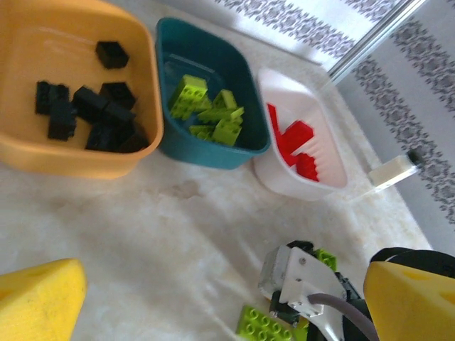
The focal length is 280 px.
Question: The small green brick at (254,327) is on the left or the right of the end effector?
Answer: right

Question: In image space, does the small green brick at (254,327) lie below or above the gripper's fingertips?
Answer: below

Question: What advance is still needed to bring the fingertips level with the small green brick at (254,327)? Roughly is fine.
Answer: 0.13 meters

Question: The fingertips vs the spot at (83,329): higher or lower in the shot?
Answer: higher

